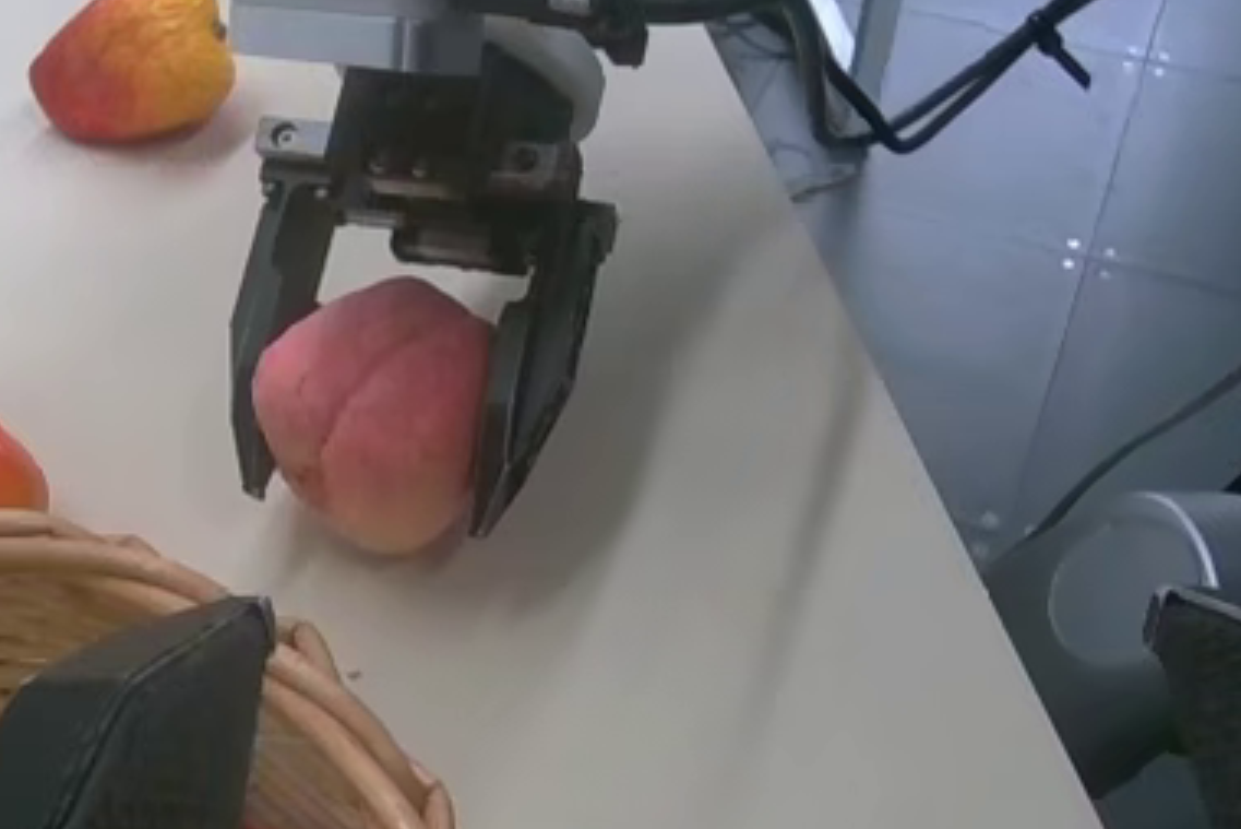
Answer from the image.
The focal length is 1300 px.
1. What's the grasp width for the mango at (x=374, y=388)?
0.050 m
